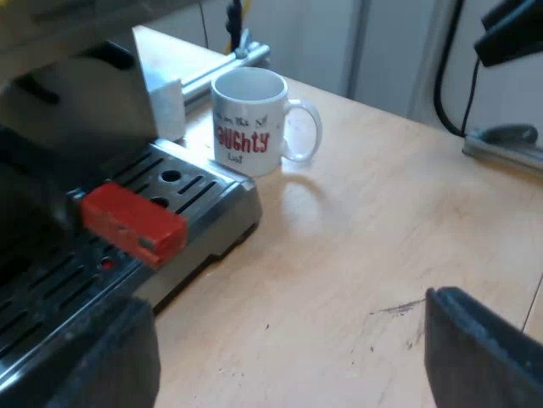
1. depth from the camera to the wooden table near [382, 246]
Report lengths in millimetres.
502 mm
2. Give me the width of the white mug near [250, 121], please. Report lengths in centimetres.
11.6 cm
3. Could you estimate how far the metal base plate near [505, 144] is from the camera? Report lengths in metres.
0.618 m
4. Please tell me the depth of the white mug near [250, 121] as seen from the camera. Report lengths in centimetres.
53.2 cm
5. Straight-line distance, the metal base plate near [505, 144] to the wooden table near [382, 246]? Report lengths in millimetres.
235 mm
